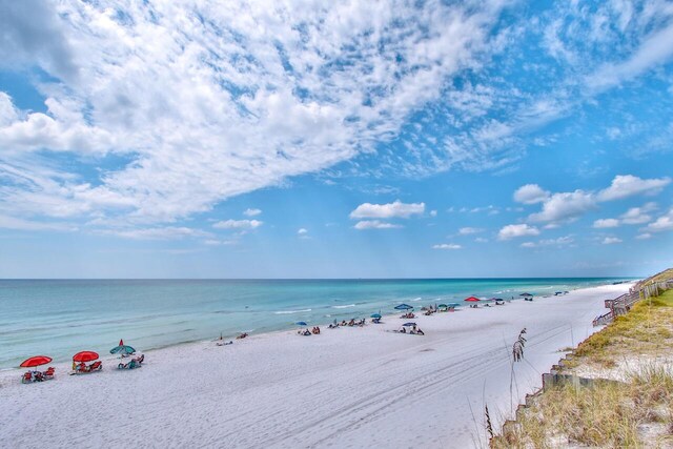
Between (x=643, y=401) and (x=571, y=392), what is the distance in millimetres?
1196

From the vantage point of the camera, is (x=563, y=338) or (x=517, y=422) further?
(x=563, y=338)

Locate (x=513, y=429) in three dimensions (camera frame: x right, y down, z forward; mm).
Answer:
(3038, 3515, 5883)

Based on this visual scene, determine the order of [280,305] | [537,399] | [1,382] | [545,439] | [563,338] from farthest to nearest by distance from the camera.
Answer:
[280,305] > [563,338] > [1,382] > [537,399] > [545,439]

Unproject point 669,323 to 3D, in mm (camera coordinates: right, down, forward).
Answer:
(12950, 3846, 13352)

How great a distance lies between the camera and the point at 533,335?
2325cm

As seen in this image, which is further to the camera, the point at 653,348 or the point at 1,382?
the point at 1,382

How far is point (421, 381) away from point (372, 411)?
12.0 feet

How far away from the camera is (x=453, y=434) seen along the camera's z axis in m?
9.00

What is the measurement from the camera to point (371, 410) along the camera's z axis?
436 inches

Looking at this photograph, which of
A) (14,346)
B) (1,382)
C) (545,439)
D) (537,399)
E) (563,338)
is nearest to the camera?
(545,439)

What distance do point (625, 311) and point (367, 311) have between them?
3206cm

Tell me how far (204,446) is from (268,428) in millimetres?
1794

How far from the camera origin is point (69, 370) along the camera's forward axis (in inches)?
775

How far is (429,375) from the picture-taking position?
14.5 m

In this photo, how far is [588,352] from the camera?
34.2 feet

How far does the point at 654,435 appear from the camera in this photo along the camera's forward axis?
16.2 feet

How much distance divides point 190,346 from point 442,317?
26.4 meters

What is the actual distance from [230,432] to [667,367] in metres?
11.3

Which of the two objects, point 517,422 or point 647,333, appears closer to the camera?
point 517,422

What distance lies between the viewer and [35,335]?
32125mm

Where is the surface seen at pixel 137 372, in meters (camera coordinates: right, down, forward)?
(-10.83, 8.06, 18.66)

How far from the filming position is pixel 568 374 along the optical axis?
772cm
